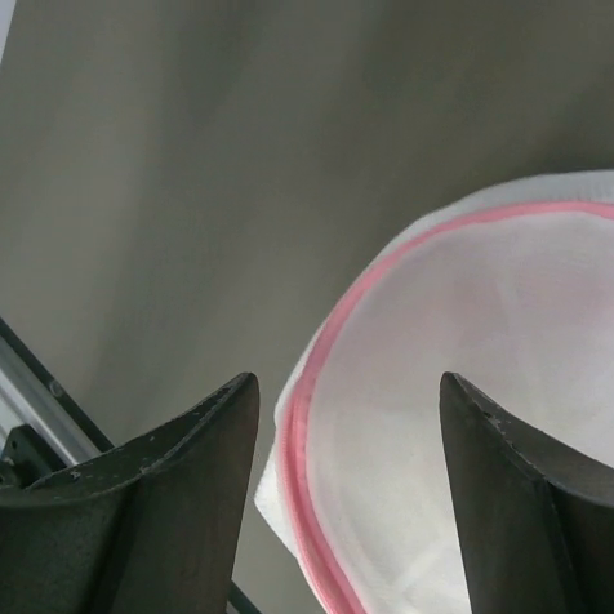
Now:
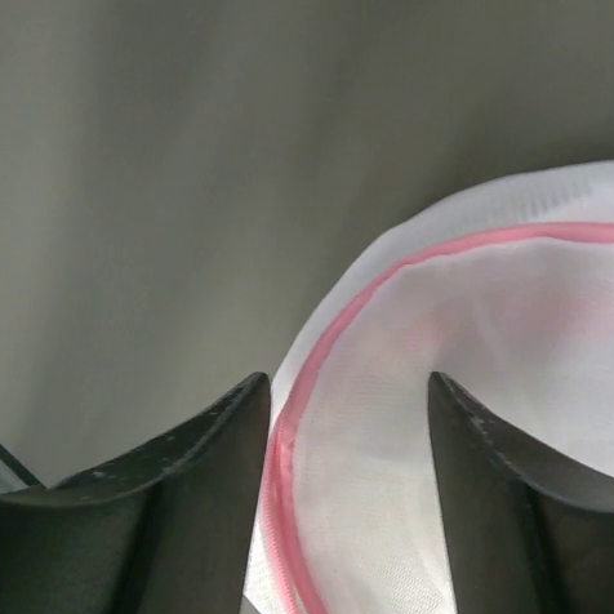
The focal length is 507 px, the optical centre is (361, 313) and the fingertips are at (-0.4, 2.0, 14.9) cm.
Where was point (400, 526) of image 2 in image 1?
[405, 477]
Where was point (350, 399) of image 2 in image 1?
[367, 357]
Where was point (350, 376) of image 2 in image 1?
[368, 335]
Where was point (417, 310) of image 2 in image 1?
[442, 273]
